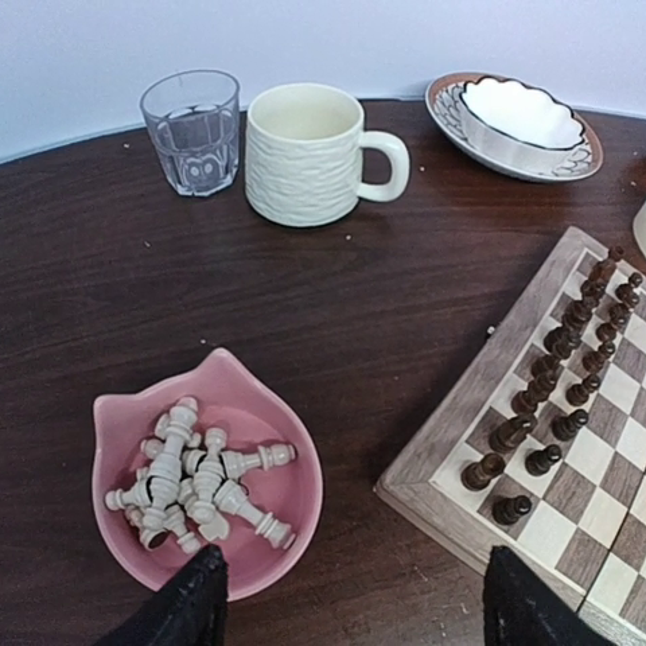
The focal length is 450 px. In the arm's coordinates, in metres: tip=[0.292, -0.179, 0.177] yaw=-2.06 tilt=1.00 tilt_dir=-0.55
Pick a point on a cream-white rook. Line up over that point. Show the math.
Cream-white rook: at (279, 454)
Where the gripper would land: (327, 585)
Offset right in the image ≈ -0.030 m
Offset up in the image ≈ 0.072 m
Image right, in the arm's axes = (cos(yaw), sin(yaw)) = (cos(-2.06), sin(-2.06)) = (-0.470, -0.883)
Image up, in the arm's axes = (-sin(yaw), cos(yaw)) = (0.883, -0.470)
Move = offset right × image right + offset up × image up = -0.030 × (-0.470, -0.883) + 0.072 × (0.883, -0.470) = (0.078, -0.007) m
Goal = tip + move = (0.292, -0.179) + (0.078, -0.007) = (0.370, -0.186) m
Distance to move = √(0.078² + (-0.007)²) = 0.078 m
Lined up to begin with (within 0.02 m)? 0.078 ≥ 0.02, so no
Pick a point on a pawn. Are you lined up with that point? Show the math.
Pawn: at (539, 463)
Where the gripper would land: (327, 585)
Offset right in the image ≈ 0.118 m
Offset up in the image ≈ 0.064 m
Image right, in the arm's axes = (cos(yaw), sin(yaw)) = (cos(-2.06), sin(-2.06)) = (-0.470, -0.883)
Image up, in the arm's axes = (-sin(yaw), cos(yaw)) = (0.883, -0.470)
Move = offset right × image right + offset up × image up = 0.118 × (-0.470, -0.883) + 0.064 × (0.883, -0.470) = (0.001, -0.134) m
Goal = tip + move = (0.292, -0.179) + (0.001, -0.134) = (0.293, -0.313) m
Distance to move = √(0.001² + (-0.134)²) = 0.134 m
Lined up (within 0.02 m)? 0.134 ≥ 0.02, so no
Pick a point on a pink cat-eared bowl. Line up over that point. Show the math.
Pink cat-eared bowl: at (237, 404)
Where the gripper would land: (327, 585)
Offset right in the image ≈ -0.059 m
Offset up in the image ≈ 0.102 m
Image right, in the arm's axes = (cos(yaw), sin(yaw)) = (cos(-2.06), sin(-2.06)) = (-0.470, -0.883)
Image up, in the arm's axes = (-sin(yaw), cos(yaw)) = (0.883, -0.470)
Move = offset right × image right + offset up × image up = -0.059 × (-0.470, -0.883) + 0.102 × (0.883, -0.470) = (0.118, 0.004) m
Goal = tip + move = (0.292, -0.179) + (0.118, 0.004) = (0.410, -0.175) m
Distance to move = √(0.118² + 0.004²) = 0.118 m
Lined up to begin with (within 0.02 m)? 0.118 ≥ 0.02, so no
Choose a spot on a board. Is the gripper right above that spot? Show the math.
Board: at (643, 528)
Where the gripper would land: (327, 585)
Offset right in the image ≈ 0.200 m
Offset up in the image ≈ 0.019 m
Image right, in the arm's axes = (cos(yaw), sin(yaw)) = (cos(-2.06), sin(-2.06)) = (-0.470, -0.883)
Image up, in the arm's axes = (-sin(yaw), cos(yaw)) = (0.883, -0.470)
Move = offset right × image right + offset up × image up = 0.200 × (-0.470, -0.883) + 0.019 × (0.883, -0.470) = (-0.077, -0.186) m
Goal = tip + move = (0.292, -0.179) + (-0.077, -0.186) = (0.215, -0.365) m
Distance to move = √((-0.077)² + (-0.186)²) = 0.201 m
Lined up (within 0.02 m)? 0.201 ≥ 0.02, so no
